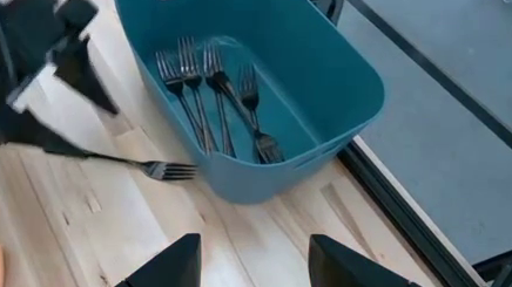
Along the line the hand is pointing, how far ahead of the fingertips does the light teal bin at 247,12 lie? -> 0.429 m
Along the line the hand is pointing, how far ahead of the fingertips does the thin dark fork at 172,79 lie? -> 0.397 m
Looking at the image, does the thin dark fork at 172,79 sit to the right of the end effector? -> No
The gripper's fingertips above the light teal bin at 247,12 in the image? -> No
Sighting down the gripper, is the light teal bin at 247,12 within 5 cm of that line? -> No
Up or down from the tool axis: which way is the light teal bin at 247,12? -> Up
